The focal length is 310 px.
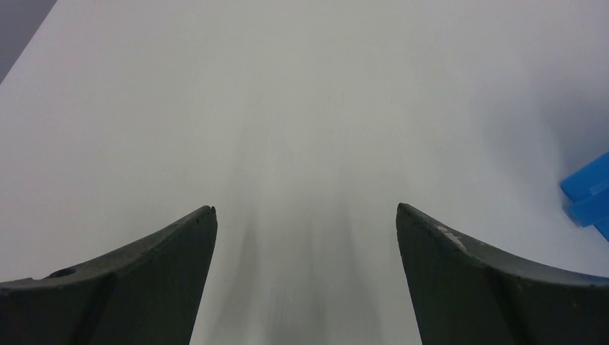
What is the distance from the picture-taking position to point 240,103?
0.249m

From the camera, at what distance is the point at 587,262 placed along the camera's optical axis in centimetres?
19.2

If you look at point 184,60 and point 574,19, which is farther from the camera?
point 574,19

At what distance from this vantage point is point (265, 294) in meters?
0.183

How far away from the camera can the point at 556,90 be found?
0.258m

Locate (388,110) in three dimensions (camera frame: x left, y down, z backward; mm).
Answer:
(-63, -50, -247)

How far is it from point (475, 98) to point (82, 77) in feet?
1.084

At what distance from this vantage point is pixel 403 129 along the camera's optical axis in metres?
0.238

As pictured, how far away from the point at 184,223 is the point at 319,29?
24.2 cm

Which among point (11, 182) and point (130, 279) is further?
point (11, 182)

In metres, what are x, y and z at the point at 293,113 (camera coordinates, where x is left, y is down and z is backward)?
(0.013, -0.047, -0.245)

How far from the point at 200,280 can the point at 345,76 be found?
202 mm

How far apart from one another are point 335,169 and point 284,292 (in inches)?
3.51

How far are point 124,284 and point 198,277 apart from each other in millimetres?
52

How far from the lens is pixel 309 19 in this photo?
0.298 meters

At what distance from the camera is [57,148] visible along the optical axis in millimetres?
228

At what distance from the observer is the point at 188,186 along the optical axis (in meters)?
0.215

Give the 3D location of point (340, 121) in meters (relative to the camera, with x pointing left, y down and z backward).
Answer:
(-0.024, -0.041, -0.241)

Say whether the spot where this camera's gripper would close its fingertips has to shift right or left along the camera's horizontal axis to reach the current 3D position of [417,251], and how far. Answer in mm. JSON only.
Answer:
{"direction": "right", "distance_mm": 44}

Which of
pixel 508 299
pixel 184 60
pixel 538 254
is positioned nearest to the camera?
pixel 508 299

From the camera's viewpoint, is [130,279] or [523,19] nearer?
[130,279]

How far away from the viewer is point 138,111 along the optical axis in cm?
24.4

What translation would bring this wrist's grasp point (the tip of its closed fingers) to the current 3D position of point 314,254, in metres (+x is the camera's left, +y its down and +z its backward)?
(-0.005, 0.032, -0.044)

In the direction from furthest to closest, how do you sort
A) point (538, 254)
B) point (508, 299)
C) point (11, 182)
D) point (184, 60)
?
point (184, 60) > point (11, 182) > point (538, 254) > point (508, 299)

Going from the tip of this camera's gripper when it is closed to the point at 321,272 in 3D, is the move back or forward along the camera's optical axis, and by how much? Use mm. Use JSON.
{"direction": "forward", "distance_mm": 40}

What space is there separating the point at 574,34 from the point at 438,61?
0.464 ft

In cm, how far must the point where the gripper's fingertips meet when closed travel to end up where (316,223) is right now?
5.6
